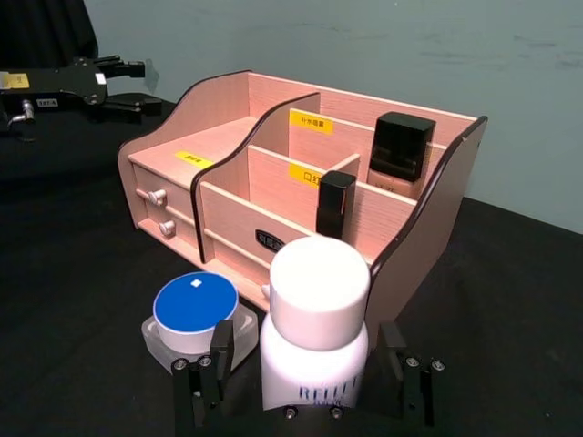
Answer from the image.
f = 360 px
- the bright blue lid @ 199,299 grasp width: 5.2 cm
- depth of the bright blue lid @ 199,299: 22.9 cm
